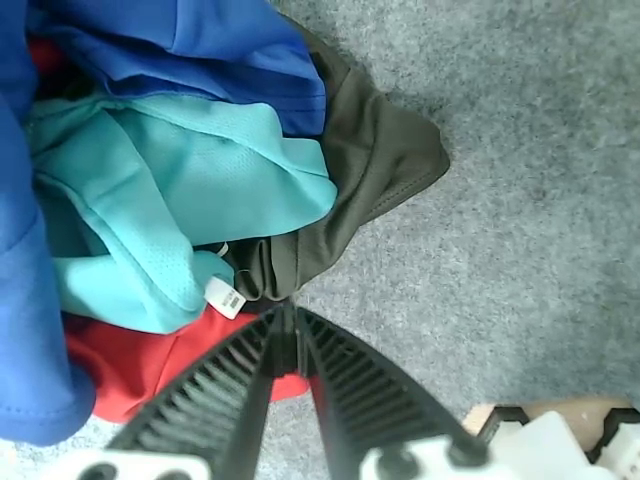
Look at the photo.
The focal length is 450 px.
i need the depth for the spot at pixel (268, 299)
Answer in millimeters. Roughly 231 millimeters from the viewpoint.
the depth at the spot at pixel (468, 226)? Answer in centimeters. It's roughly 22.5 centimeters from the lens.
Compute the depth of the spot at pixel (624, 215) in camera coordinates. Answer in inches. Approximately 8.2 inches.
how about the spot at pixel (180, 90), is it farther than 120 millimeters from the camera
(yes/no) yes
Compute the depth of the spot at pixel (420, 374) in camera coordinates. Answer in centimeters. Depth: 24.1 centimeters.
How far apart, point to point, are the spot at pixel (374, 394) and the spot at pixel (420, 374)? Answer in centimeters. They're about 16.0 centimeters apart.
